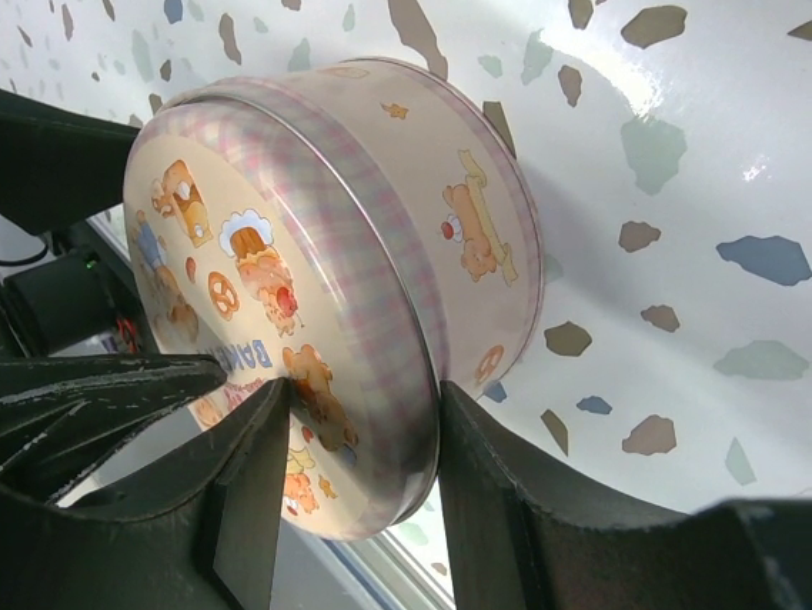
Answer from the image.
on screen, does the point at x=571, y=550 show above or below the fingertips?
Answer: below
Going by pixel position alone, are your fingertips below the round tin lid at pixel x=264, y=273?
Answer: yes
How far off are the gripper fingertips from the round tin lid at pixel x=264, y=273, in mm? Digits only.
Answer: 42
